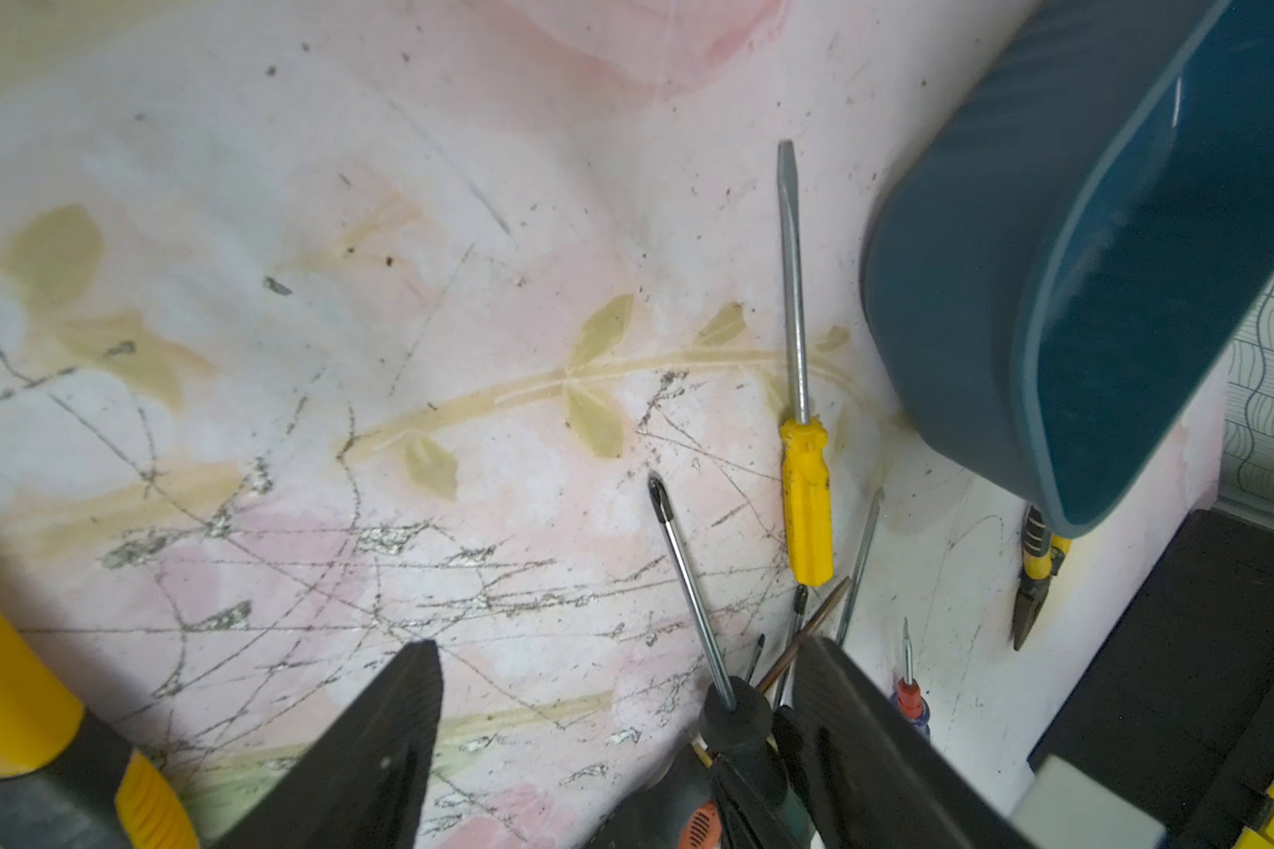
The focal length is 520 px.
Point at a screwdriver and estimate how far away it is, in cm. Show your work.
Position in the image: (803, 471)
Edge pixels: (790, 141), (810, 585)
Size in the image = √((810 - 790)² + (585 - 141)²) = 444 px
Real size ≈ 15.9 cm
Distance from the camera = focal length · real size / size in the image = 520 · 15.9 / 444 = 18.6 cm
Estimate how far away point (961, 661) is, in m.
0.366
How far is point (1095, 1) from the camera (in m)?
0.171
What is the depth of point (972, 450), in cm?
20.2
